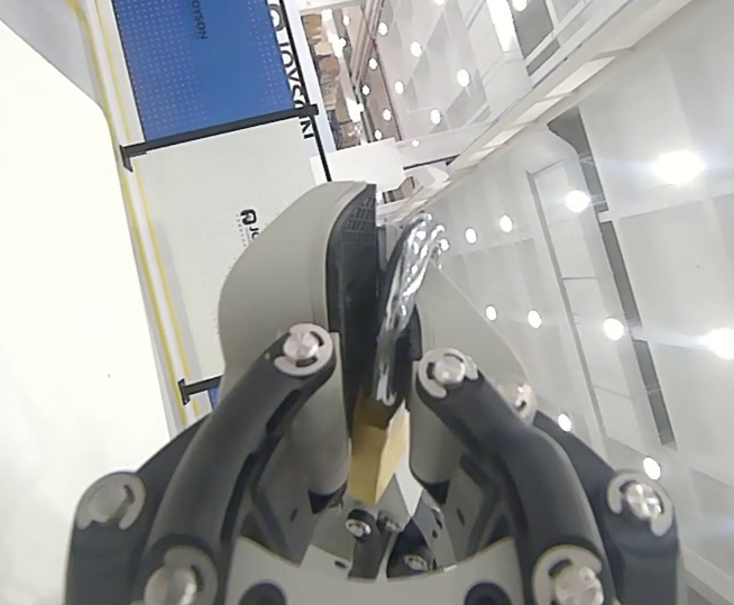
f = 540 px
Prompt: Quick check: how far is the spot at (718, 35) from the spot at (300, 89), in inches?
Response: 145.2 inches.

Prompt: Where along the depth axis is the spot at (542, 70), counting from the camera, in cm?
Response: 524.0 centimetres.

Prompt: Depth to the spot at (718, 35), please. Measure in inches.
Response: 163.2 inches.

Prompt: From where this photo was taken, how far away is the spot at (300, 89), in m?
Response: 3.168 metres.

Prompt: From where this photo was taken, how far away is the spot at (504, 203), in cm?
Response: 682.4 centimetres.

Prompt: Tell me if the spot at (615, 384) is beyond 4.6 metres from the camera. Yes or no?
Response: Yes.

